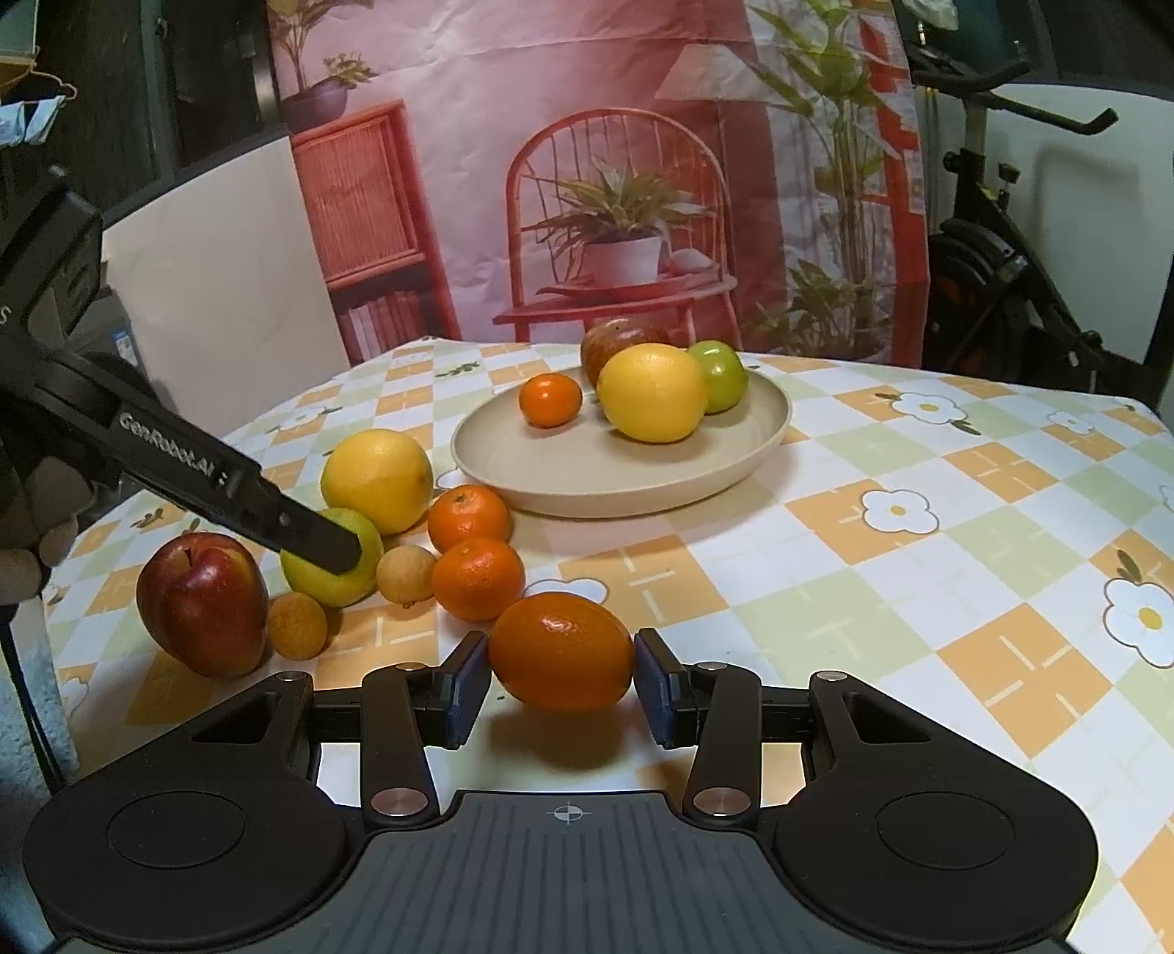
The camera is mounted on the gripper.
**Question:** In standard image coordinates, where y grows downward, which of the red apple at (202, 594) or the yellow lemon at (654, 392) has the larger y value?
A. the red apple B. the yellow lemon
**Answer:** A

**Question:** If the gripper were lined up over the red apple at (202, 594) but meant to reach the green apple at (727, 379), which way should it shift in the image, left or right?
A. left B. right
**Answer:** B

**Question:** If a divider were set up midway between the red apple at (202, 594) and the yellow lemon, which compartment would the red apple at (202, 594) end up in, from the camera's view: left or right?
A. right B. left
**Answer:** B

